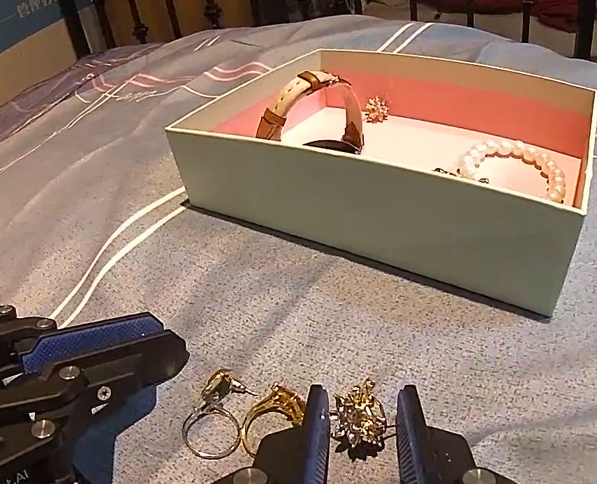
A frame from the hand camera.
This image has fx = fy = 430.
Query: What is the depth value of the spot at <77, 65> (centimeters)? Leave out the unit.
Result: 76.8
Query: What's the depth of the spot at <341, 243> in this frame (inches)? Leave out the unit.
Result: 7.3
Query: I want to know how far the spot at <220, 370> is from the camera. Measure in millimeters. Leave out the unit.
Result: 147
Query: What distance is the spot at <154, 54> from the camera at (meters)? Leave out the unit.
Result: 0.579
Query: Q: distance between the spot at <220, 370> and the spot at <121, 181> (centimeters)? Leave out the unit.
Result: 18.1
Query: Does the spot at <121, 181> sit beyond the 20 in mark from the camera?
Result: no
